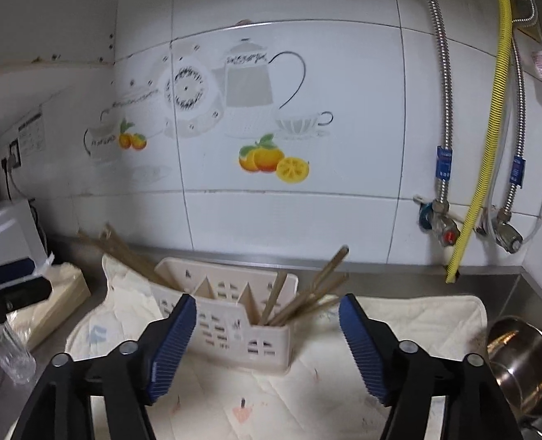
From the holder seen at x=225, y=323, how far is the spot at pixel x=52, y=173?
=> 56.2 cm
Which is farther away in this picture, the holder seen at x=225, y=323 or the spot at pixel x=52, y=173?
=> the spot at pixel x=52, y=173
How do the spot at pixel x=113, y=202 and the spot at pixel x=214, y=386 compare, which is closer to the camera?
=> the spot at pixel x=214, y=386
